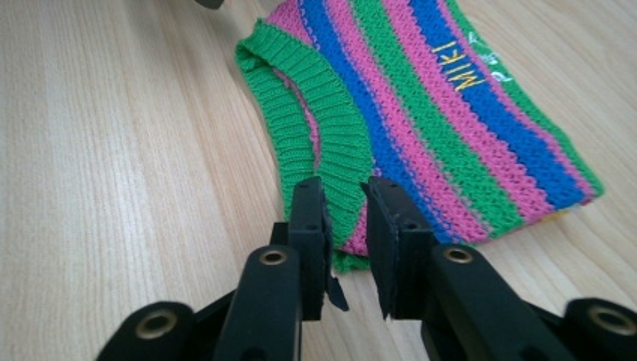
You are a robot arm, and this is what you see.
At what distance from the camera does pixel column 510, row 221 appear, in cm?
Roughly 13.1 cm from the viewpoint.
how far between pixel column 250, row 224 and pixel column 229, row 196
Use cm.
I get 1.7 cm.
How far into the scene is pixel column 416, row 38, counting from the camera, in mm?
Close to 171 mm.
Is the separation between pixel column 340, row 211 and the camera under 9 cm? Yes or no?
no
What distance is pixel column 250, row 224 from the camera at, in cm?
13.9 cm from the camera.
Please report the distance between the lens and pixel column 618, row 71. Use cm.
Estimated at 21.4 cm.
